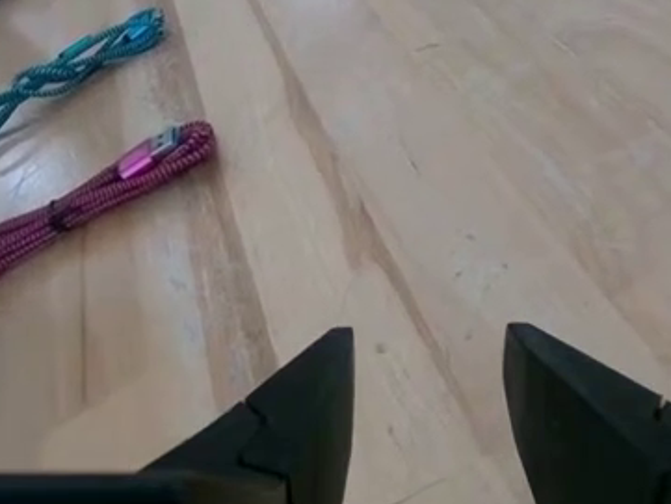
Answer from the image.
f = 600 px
<question>Report the depth difference of the spot at pixel (x=25, y=153) with respect to the spot at pixel (x=307, y=395). I need it in centimetres. Reply in plain English.</question>
<answer>I'd say 27.2 centimeters.</answer>
<question>Can you estimate how far the spot at pixel (x=657, y=216) is from the spot at pixel (x=359, y=192)? I need it in centimetres. Reply in plain English.</question>
<answer>Close to 9.9 centimeters.</answer>
<question>Give the depth of the spot at pixel (x=500, y=410) relative to the camera. I need it in centimetres. Reply in plain English.</question>
<answer>I'd estimate 15.3 centimeters.</answer>
<question>Find the difference in distance from the camera, the spot at pixel (x=315, y=307) versus the spot at pixel (x=657, y=216). I need it in centimetres. Reply in plain English.</question>
<answer>I'd say 3.4 centimeters.</answer>
<question>Give me the range from the camera to the spot at pixel (x=359, y=192). I need it in centimetres. Reply in plain English.</question>
<answer>Its depth is about 21.8 centimeters.</answer>
